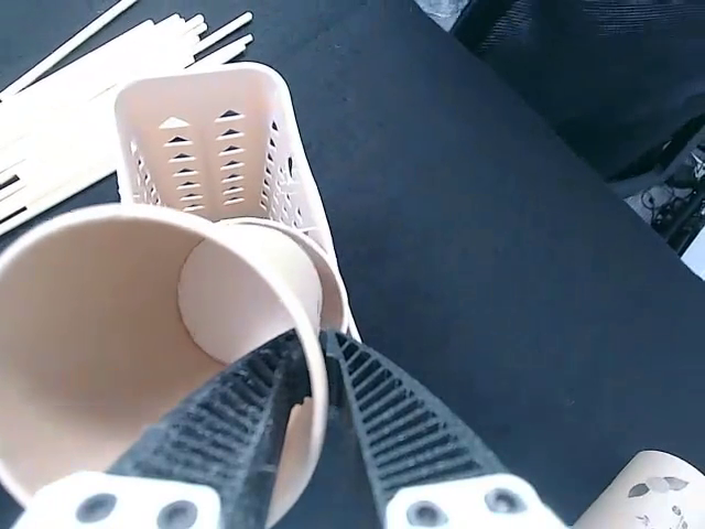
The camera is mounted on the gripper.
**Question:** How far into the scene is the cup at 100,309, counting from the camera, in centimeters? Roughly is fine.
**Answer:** around 15 centimetres

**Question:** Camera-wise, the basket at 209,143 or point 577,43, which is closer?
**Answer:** the basket at 209,143

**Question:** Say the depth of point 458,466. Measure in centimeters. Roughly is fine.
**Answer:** around 9 centimetres

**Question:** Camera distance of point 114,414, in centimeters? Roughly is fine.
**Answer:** around 15 centimetres

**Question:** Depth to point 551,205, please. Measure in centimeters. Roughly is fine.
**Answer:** around 41 centimetres

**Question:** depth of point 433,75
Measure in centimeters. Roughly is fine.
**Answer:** around 42 centimetres

